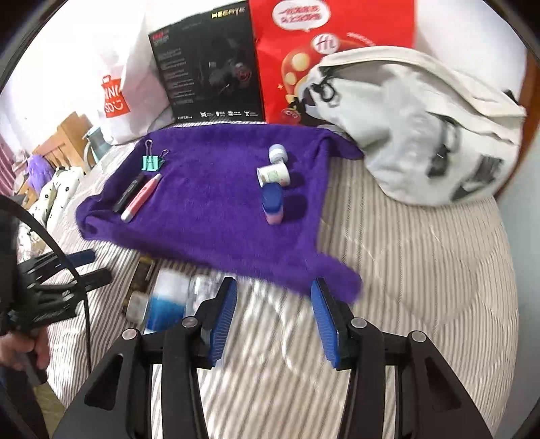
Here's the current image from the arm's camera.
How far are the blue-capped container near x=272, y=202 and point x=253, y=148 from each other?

5.4 in.

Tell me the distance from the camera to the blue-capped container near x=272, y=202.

7.6 in.

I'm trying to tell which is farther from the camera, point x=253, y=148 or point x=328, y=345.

Point x=253, y=148.

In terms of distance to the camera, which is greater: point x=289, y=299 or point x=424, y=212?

Point x=424, y=212.

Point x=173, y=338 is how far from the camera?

2.5 in.

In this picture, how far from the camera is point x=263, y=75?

10.3 in.

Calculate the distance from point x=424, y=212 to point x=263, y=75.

12.1 in.

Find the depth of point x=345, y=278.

6.3 in.

